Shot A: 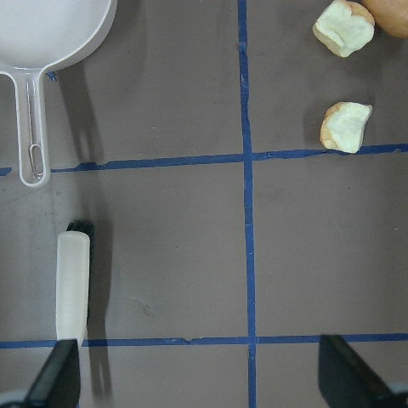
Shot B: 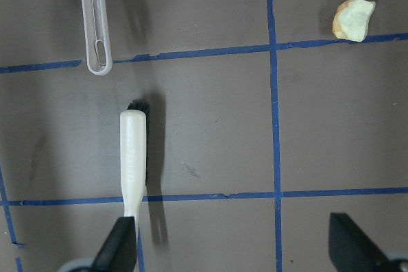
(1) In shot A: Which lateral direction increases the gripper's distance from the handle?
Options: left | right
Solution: right
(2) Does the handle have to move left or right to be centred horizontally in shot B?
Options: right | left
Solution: right
